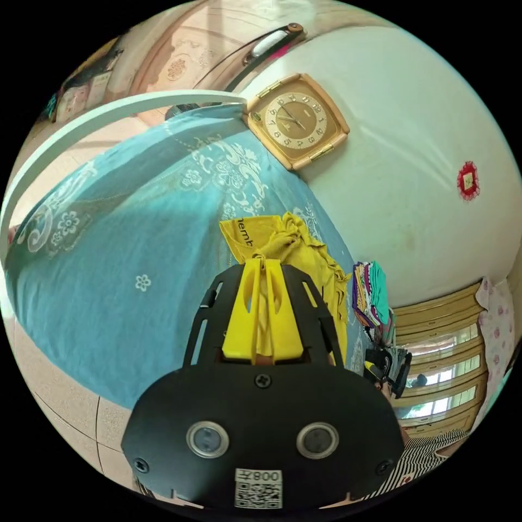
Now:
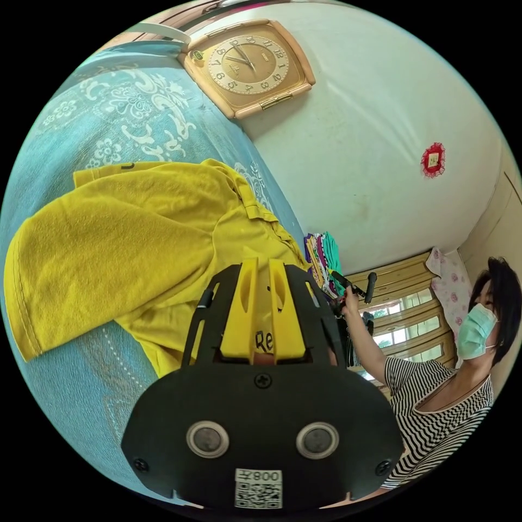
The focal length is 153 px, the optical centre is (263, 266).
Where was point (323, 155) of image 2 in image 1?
[366, 192]
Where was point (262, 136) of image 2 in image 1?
[315, 179]
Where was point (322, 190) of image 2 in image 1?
[369, 222]
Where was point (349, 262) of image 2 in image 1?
[401, 294]
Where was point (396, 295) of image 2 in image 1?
[443, 330]
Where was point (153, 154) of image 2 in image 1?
[249, 211]
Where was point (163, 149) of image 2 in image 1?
[253, 208]
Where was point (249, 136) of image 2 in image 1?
[304, 180]
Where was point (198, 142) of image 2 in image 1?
[270, 198]
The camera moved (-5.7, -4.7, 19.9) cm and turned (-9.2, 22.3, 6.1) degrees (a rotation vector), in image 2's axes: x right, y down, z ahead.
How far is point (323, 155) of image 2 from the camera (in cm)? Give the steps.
In image 1: (366, 192)
Lens distortion: too large to triangulate
Depth by eye ~ 66.0 cm
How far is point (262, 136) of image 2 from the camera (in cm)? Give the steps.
In image 1: (315, 179)
Lens distortion: too large to triangulate
Depth by eye ~ 58.8 cm
